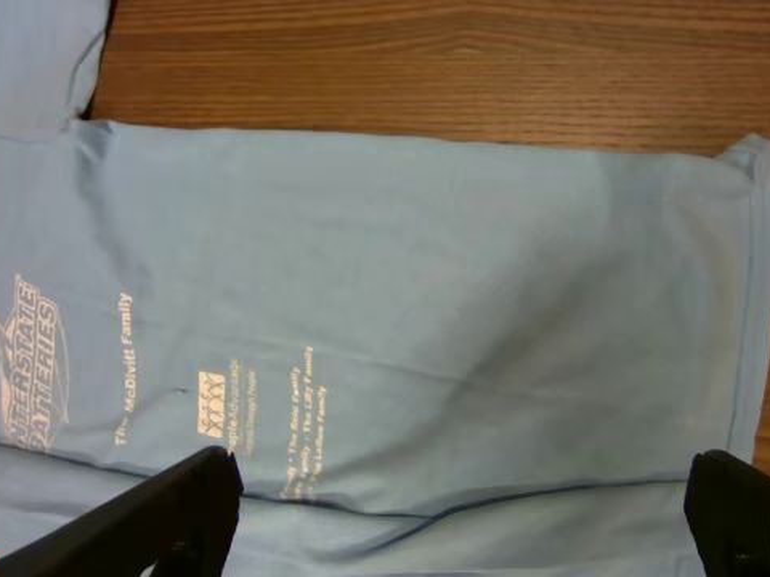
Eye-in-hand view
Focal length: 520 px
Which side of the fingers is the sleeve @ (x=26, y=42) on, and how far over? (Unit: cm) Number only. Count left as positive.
+28.0
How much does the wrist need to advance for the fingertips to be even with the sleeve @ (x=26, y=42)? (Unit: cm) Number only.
29.1
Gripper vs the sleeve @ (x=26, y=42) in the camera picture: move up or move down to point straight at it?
up
